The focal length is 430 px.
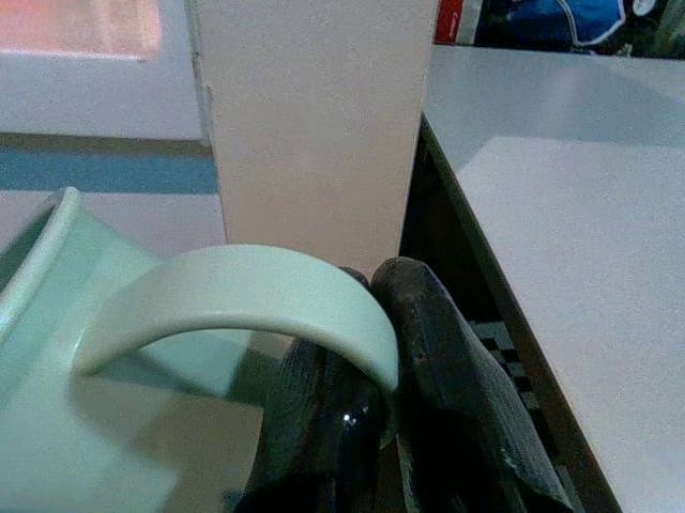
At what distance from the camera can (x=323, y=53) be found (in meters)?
0.188

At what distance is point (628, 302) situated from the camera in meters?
0.212

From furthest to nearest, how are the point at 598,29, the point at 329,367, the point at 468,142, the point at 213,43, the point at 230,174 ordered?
the point at 598,29 → the point at 468,142 → the point at 230,174 → the point at 213,43 → the point at 329,367

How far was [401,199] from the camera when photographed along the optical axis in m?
0.232

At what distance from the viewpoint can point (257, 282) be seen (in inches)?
2.41

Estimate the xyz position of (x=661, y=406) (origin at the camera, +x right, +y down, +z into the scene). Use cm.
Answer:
(12.3, 5.9, 16.4)

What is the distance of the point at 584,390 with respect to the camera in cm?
16.9

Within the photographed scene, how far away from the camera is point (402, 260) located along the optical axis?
0.088 meters

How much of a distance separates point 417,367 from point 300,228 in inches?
7.43

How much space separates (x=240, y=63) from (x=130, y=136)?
6.5cm

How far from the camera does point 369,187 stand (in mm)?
227

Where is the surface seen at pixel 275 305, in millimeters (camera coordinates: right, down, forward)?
(-9, 7, 59)

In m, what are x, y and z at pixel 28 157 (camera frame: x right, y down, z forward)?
(-0.163, -0.049, 0.222)

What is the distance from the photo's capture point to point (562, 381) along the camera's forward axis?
6.79 inches

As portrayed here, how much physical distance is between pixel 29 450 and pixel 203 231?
19.1 cm

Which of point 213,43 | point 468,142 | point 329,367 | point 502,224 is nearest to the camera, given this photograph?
point 329,367

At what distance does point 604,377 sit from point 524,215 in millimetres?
128

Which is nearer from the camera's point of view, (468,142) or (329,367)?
(329,367)

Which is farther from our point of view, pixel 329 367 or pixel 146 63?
pixel 146 63

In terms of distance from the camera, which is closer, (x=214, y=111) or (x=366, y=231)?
(x=214, y=111)

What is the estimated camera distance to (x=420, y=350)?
0.063m

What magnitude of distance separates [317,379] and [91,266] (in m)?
0.049
